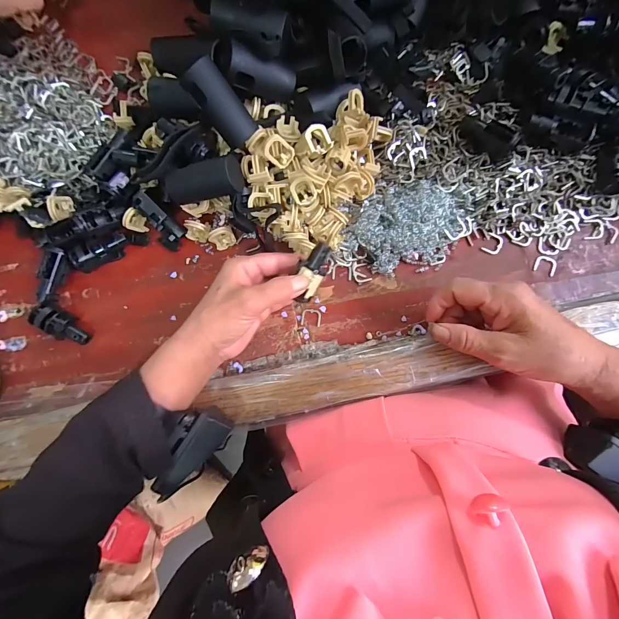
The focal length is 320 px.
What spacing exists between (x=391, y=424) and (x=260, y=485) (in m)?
0.125

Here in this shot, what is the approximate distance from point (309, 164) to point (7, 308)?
33.6 cm

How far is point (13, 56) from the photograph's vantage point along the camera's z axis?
346 mm

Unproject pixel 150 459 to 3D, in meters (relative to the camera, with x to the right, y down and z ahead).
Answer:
(-0.114, 0.107, 0.225)

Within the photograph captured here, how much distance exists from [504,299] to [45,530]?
0.323 m

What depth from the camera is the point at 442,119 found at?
12.36 inches

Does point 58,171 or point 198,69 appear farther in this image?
point 58,171

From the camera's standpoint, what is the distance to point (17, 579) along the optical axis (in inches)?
6.74

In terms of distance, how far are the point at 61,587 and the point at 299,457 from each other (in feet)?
0.524

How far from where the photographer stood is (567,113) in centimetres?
27.8

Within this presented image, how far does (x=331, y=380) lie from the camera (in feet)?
0.945

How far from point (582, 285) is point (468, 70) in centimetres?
23.9

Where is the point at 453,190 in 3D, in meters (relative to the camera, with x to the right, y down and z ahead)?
(0.137, -0.113, 0.300)

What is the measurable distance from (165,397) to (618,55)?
1.656ft

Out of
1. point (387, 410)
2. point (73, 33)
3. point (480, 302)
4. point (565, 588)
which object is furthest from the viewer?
point (73, 33)

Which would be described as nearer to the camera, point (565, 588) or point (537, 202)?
point (565, 588)

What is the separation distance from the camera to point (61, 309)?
30.4 centimetres

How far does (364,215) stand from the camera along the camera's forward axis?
30.0 cm

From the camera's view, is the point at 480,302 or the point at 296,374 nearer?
the point at 480,302

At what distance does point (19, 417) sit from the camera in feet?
0.983

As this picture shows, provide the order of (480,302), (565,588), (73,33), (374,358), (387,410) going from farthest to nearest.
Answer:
(73,33), (374,358), (387,410), (480,302), (565,588)

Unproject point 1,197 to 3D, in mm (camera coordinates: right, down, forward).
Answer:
(-307, -112, 315)

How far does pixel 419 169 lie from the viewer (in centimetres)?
31.0
